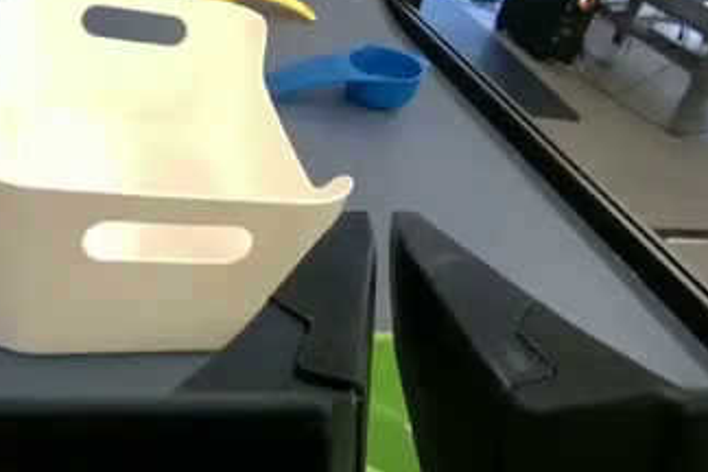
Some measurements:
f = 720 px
Looking down the gripper's axis, how far ahead of the tips is the basket at <149, 213>? Use centimetres. 11.4
Is the gripper lined up with the basket at <149, 213> to within 3.4 centimeters? No
